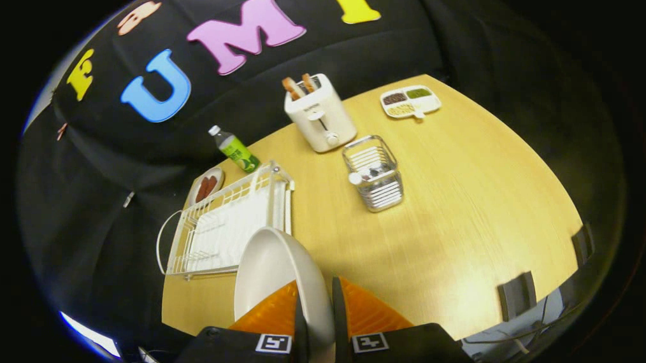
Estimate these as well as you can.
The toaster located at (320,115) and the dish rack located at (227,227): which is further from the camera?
dish rack
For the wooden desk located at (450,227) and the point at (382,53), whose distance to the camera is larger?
point at (382,53)
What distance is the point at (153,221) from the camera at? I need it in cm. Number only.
82.9
